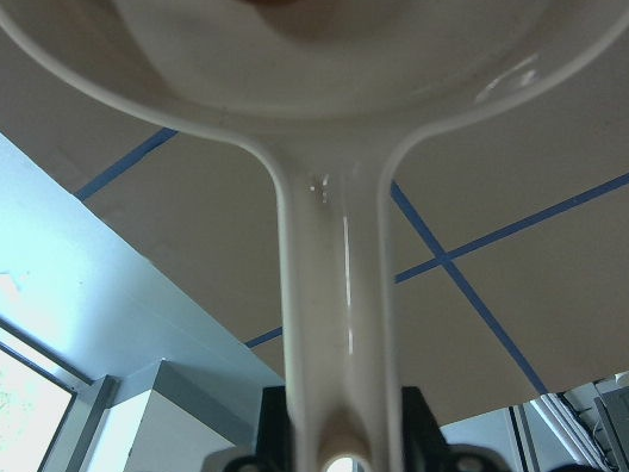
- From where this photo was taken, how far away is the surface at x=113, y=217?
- approximately 19.5 inches
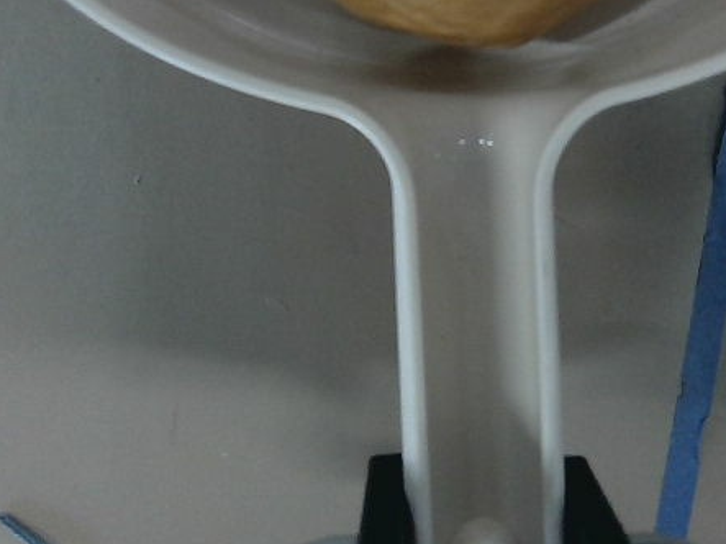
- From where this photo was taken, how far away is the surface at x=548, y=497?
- approximately 5.3 inches
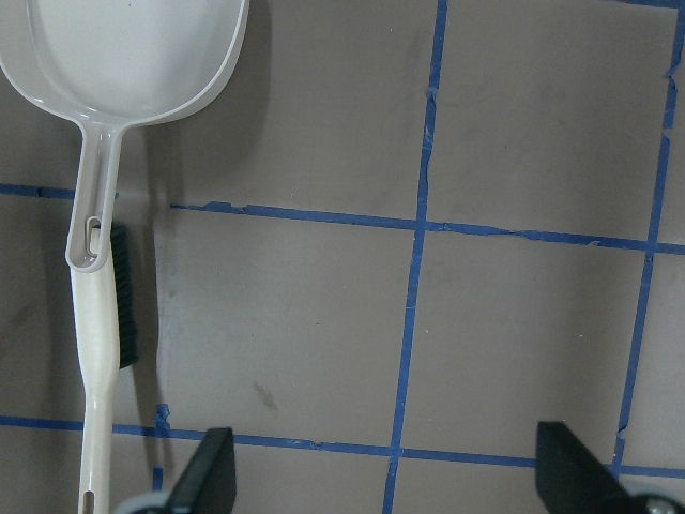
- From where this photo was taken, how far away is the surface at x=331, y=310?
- approximately 20.0 inches
